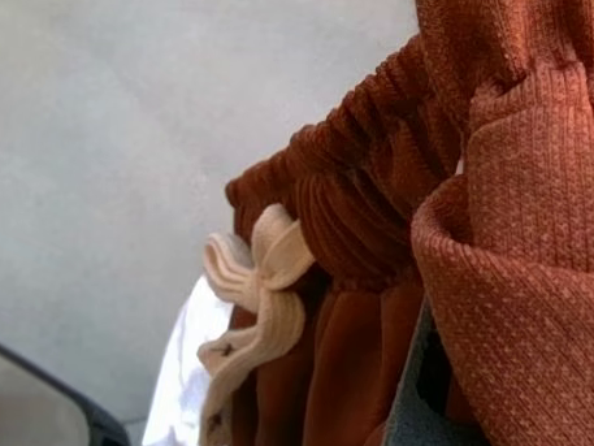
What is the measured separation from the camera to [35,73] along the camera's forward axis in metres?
1.145

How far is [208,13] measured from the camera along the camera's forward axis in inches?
43.82

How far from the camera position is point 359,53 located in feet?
3.403

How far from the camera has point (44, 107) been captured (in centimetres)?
112.0

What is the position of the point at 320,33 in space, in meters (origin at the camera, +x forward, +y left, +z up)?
(1.062, -0.033, 0.234)

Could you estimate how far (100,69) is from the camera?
111.9cm

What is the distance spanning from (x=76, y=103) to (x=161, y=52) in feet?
0.388

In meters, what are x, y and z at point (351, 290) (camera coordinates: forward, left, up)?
(0.184, -0.012, -0.014)

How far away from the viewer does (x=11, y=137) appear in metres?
1.115

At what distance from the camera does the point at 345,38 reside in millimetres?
1050

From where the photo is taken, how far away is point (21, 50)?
1168 mm

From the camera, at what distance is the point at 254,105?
1.043 meters

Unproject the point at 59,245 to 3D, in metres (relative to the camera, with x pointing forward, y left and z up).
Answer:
(1.034, 0.256, -0.024)

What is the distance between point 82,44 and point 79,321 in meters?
0.366
